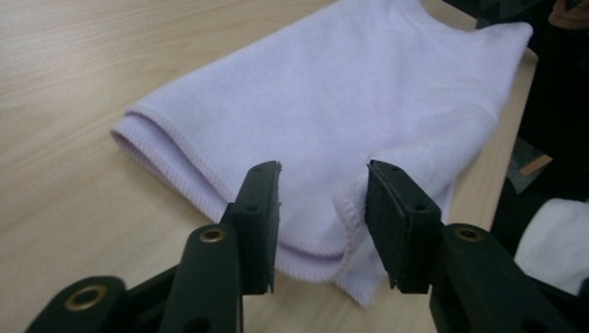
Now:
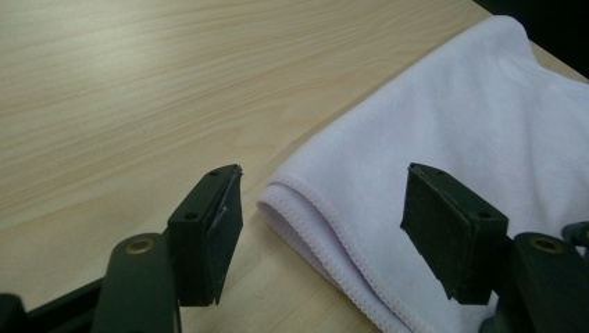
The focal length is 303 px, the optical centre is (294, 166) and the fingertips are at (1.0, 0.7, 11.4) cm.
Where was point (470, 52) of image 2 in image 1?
[355, 8]
